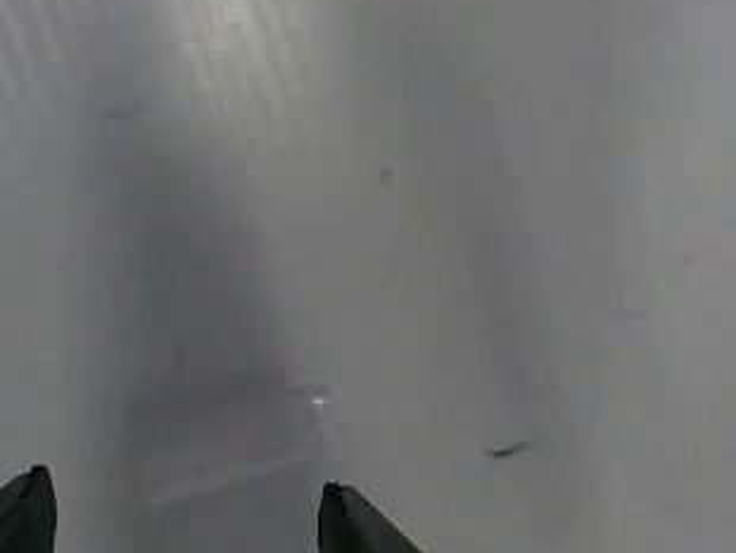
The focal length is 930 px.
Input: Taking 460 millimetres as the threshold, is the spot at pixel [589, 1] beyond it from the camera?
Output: No
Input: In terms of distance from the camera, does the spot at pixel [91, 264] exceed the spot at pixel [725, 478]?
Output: No
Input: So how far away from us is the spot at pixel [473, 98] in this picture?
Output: 192 millimetres
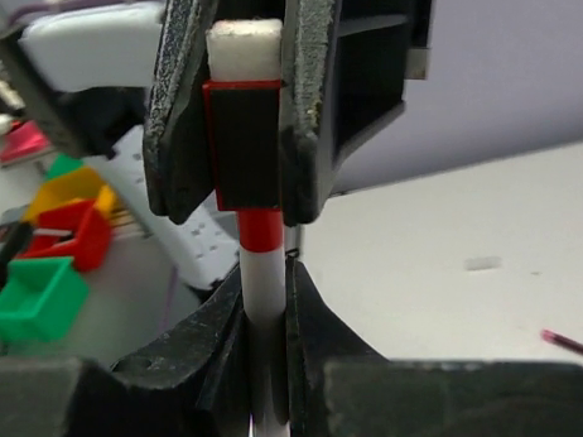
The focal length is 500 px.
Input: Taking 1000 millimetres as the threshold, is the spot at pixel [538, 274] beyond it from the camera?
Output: No
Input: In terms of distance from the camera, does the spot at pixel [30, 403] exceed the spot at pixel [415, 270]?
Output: No
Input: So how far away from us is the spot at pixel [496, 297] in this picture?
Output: 597 millimetres
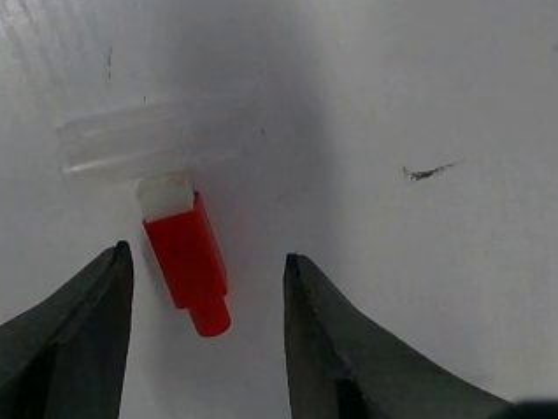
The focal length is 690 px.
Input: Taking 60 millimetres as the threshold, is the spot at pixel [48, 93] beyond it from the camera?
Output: Yes
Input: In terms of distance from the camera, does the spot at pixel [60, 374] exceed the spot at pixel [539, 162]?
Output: No
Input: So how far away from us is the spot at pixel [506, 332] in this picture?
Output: 185 millimetres
